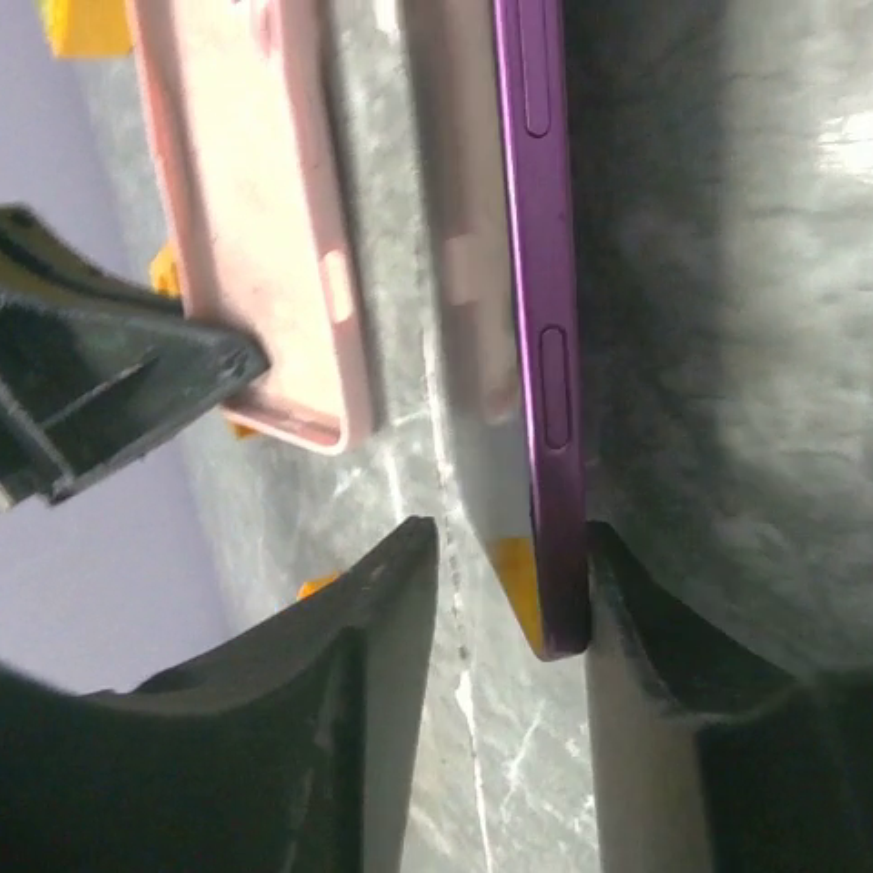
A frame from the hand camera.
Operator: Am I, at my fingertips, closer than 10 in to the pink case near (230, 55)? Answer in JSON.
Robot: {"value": true}
